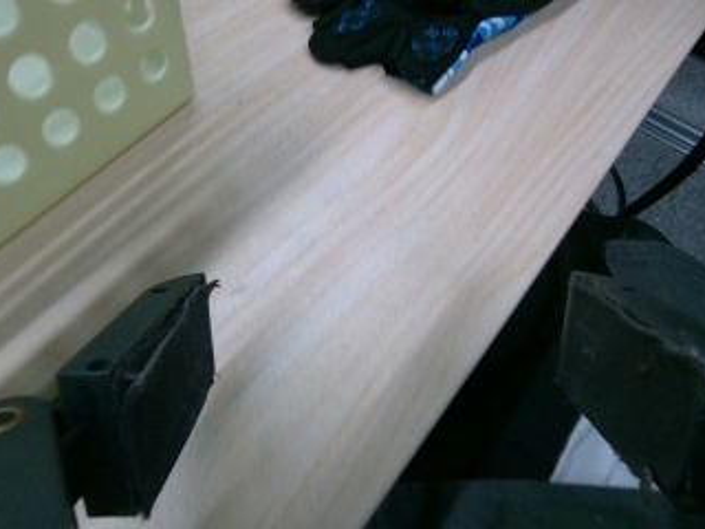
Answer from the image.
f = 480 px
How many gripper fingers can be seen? Two gripper fingers can be seen.
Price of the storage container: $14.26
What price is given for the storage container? The storage container's price is $14.26.
Can you tell me whether the spot at pixel (172, 78) or the spot at pixel (16, 159) is closer to the camera? the spot at pixel (16, 159)
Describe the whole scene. A pale wooden tabletop runs diagonally across the view, with part of a pale yellow container with round holes at the upper left and a black and blue patterned item that looks like a glove at the top. Dark gripper fingers show at the lower left and right. Beyond the table's edge are dark shapes, a black cable and a grey floor.
how far away is the spot at pixel (177, 133) from the camera in this shot
Report lengths in cm. 15 centimetres
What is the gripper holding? The gripper isn't holding anything.
Depth reading at the spot at pixel (230, 369), in cm? 11 centimetres
Range to the basket at (18, 122), in cm? 11 centimetres
